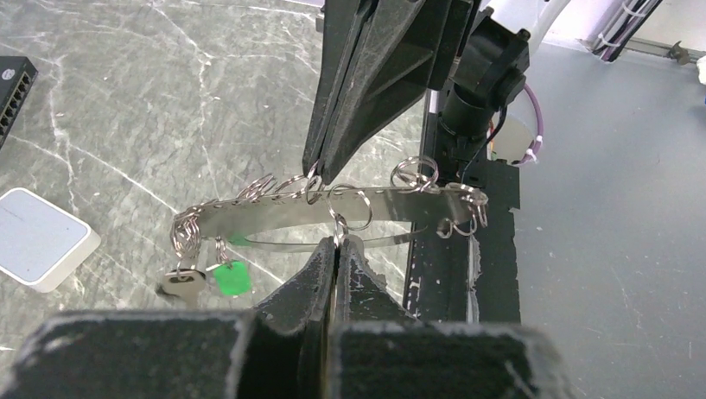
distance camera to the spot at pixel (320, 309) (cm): 8
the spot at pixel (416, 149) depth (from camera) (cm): 48
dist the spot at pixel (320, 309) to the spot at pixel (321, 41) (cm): 58
